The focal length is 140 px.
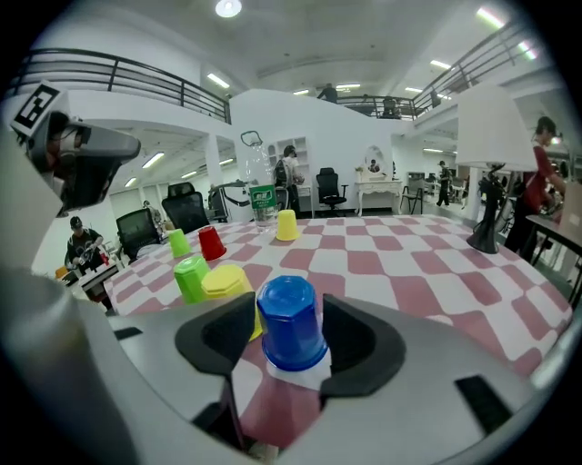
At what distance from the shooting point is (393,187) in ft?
8.135

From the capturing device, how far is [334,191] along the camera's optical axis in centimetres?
303.5

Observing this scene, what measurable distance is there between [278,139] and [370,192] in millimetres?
2448

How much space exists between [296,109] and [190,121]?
2344 mm

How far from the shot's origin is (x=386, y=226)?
1.280 feet

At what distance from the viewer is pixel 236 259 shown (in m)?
0.328

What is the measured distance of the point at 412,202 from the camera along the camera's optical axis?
2.819 m

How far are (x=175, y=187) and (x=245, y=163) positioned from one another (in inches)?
95.50

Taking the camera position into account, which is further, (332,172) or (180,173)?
(180,173)

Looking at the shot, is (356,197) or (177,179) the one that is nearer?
(356,197)

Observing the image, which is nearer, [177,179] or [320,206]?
[320,206]

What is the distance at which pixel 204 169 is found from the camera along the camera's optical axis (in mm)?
5451

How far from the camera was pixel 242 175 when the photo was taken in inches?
140.86

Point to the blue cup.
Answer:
(291, 322)

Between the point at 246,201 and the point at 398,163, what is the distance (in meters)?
5.759

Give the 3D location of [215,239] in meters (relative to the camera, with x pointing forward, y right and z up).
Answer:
(0.340, -0.190, -0.029)

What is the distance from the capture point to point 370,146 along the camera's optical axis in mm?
2580

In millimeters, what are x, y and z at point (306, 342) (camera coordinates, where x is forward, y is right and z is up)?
(70, 12, -71)
